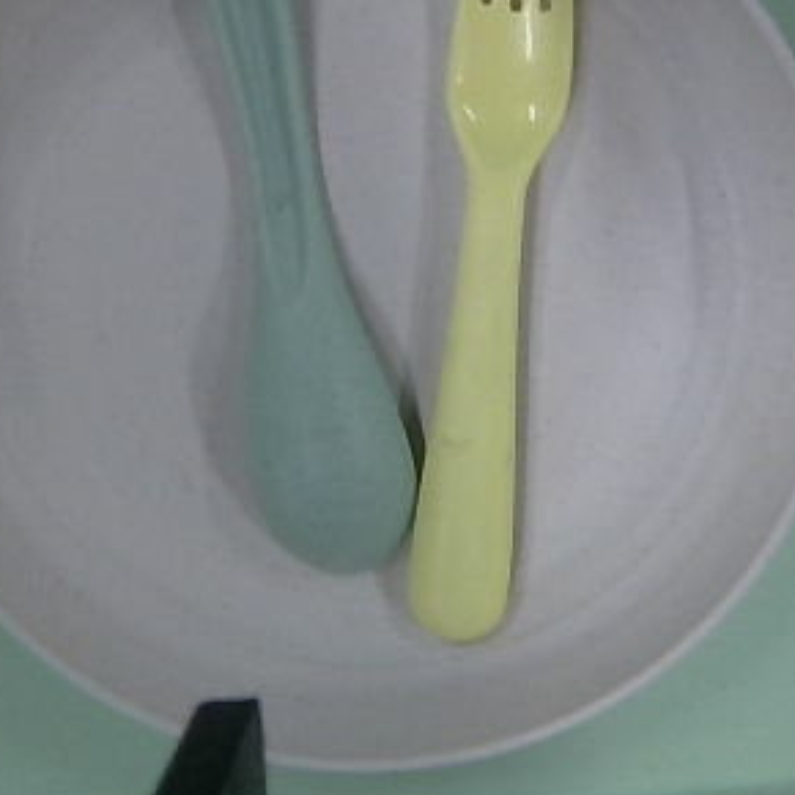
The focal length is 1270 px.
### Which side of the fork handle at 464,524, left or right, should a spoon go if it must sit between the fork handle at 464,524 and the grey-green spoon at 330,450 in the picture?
Left

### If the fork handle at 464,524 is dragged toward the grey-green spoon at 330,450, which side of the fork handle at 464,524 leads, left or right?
Left

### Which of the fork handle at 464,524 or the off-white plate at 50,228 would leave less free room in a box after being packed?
The off-white plate

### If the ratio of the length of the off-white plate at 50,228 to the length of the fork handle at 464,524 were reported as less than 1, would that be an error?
Yes

